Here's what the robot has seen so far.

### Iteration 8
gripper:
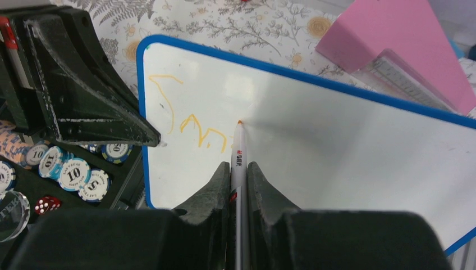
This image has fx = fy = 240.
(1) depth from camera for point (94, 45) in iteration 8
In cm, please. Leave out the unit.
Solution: 20.0

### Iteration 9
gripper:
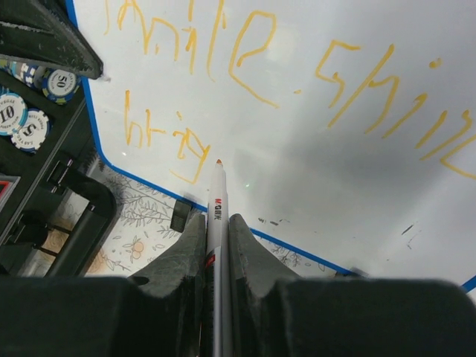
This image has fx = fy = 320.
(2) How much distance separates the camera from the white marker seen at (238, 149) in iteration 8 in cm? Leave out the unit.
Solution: 15.3
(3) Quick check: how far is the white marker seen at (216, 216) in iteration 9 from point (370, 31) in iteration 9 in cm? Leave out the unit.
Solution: 9.8
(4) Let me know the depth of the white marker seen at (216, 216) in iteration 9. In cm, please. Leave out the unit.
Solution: 13.7
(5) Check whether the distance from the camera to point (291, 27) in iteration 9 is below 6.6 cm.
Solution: no
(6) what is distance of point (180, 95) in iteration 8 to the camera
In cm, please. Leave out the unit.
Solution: 19.2
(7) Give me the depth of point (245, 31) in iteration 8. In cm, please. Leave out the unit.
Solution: 38.4
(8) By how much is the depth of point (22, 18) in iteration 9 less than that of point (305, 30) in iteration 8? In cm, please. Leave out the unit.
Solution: 18.2
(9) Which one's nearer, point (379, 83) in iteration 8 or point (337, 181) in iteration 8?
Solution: point (337, 181) in iteration 8
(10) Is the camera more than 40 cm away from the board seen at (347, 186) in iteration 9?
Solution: no
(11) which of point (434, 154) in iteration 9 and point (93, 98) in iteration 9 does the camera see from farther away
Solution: point (93, 98) in iteration 9
